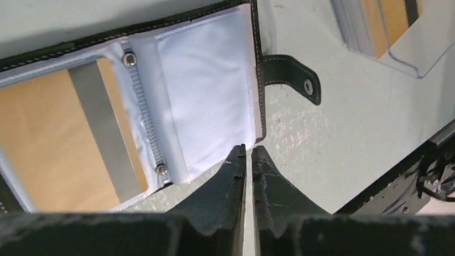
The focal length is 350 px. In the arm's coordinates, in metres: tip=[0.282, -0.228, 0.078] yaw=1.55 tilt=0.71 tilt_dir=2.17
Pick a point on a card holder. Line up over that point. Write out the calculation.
Card holder: at (89, 121)
Spot straight below the gripper: (186, 102)
Error right in the image ≈ -0.050 m
Error up in the image ≈ 0.004 m
Image right, in the arm's axes = (cos(yaw), sin(yaw)) = (cos(1.55), sin(1.55)) = (0.021, 1.000)
Image up, in the arm's axes = (-sin(yaw), cos(yaw)) = (-1.000, 0.021)
Move = error right × image right + error up × image up = -0.050 × (0.021, 1.000) + 0.004 × (-1.000, 0.021) = (-0.005, -0.050) m
Goal = tip + move = (0.282, -0.228) + (-0.005, -0.050) = (0.277, -0.278) m
Length of the move = √((-0.005)² + (-0.050)²) = 0.050 m
Lined up already (within 0.02 m)? 0.050 ≥ 0.02, so no
